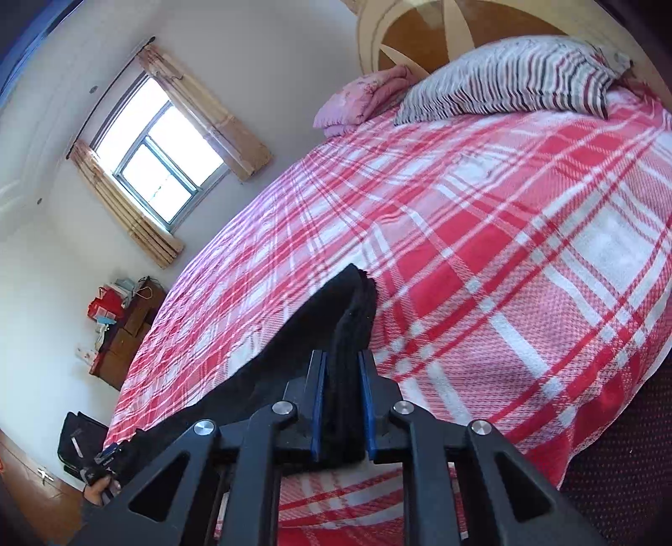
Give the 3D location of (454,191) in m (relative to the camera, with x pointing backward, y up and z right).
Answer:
(-0.205, 0.088, 0.104)

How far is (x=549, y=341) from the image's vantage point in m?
0.079

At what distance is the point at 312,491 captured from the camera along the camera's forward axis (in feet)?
0.335

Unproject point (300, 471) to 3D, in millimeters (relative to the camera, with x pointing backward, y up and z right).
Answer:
(-111, -97, -20)

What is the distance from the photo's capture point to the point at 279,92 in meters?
1.723

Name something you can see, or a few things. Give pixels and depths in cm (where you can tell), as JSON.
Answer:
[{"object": "striped pillow", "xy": [512, 75]}, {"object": "folded pink blanket", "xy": [360, 100], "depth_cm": 85.9}, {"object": "pants", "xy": [353, 318]}]

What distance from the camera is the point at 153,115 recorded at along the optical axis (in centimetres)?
156.7

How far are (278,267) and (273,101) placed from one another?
2127mm

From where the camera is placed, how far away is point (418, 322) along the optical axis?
0.446ft

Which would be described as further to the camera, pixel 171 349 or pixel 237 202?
pixel 237 202

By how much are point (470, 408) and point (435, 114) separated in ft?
2.067

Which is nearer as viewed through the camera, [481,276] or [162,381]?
[481,276]

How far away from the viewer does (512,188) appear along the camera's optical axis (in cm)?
14.6

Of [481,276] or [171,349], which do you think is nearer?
[481,276]

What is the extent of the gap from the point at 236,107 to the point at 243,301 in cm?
217.7

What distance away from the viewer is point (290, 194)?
81.5 cm

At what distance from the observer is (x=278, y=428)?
7.0cm

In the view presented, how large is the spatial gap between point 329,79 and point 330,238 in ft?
7.325
